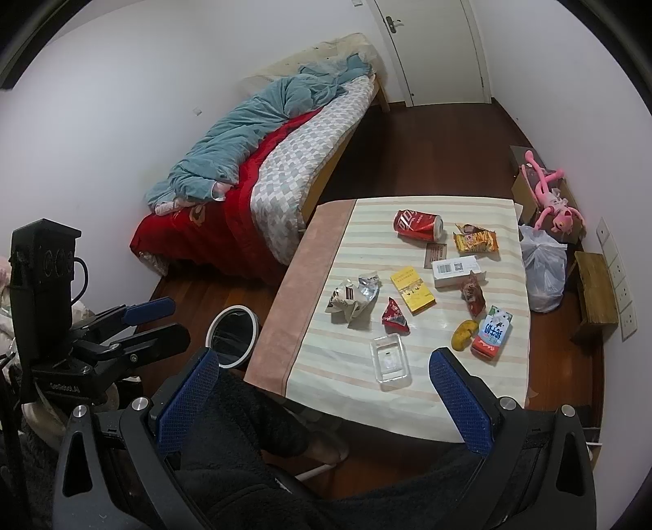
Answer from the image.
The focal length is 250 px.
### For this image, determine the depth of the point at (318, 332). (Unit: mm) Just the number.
548

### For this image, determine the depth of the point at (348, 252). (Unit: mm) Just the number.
646

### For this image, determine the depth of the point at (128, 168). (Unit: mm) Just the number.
1436

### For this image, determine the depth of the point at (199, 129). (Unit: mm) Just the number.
1978

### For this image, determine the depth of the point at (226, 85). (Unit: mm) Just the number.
2112

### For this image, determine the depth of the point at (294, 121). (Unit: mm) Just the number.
1370

